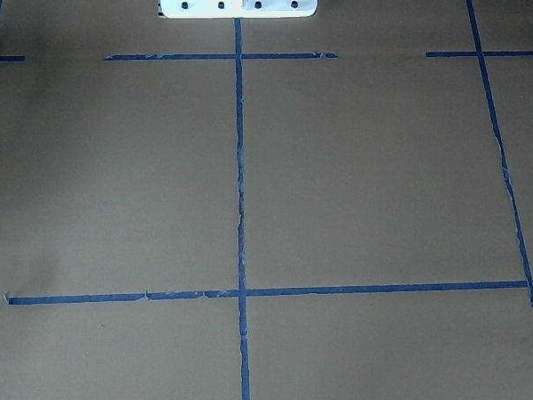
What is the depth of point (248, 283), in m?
0.84
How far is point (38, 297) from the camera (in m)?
0.82
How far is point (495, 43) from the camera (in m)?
1.03
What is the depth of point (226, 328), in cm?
81.4
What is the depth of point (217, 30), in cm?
101.5
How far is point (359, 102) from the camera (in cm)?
97.0
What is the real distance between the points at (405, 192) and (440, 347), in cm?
23.1
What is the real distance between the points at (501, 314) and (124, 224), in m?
0.54
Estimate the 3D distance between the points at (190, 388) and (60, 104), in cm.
47.9
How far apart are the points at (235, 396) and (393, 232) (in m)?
0.32
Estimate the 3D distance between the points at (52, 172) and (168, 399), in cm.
36.8
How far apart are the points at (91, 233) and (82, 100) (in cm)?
23.0
